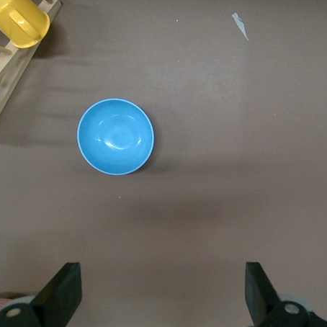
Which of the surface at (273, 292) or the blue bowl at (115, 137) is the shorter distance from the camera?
surface at (273, 292)
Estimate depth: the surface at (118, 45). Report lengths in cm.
52.0
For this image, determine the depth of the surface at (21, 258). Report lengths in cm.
60.5
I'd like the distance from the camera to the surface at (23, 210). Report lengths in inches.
23.1
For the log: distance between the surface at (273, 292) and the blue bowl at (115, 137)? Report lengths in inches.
17.9
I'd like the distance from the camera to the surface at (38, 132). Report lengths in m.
0.557
